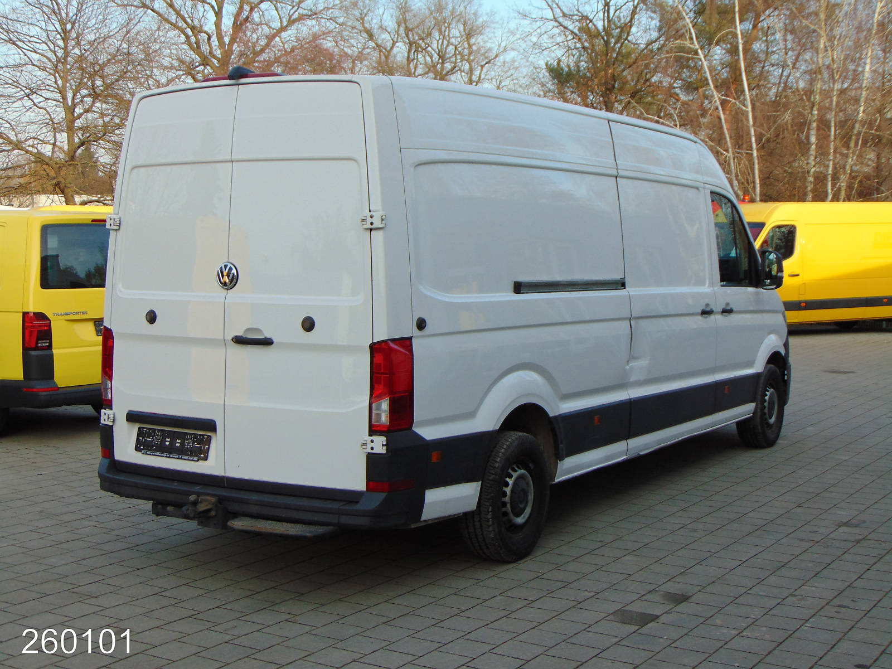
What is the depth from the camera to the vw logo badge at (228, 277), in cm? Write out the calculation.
Edge pixels: (227, 261), (227, 290)
Real size parallel to the image plane: about 14.4 cm
Size in the image = 290 - 261 = 29 px
Focal length: about 1290 px
Depth = focal length * real size / size in the image = 1290 * 14.4 / 29 = 640.6 cm
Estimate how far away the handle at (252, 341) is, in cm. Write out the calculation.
Edge pixels: (231, 339), (273, 341)
Real size parallel to the image plane: about 20.8 cm
Size in the image = sqrt((273 - 231)^2 + (341 - 339)^2) = 42 px
Depth = focal length * real size / size in the image = 1290 * 20.8 / 42 = 638.9 cm
